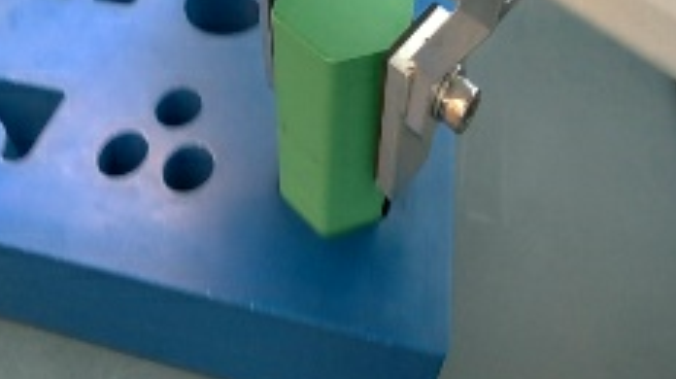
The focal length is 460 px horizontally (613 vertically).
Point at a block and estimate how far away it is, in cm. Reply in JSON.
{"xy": [339, 16], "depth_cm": 11.9}
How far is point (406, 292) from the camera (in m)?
0.15
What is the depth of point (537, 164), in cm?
24.3
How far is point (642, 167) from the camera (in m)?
0.24
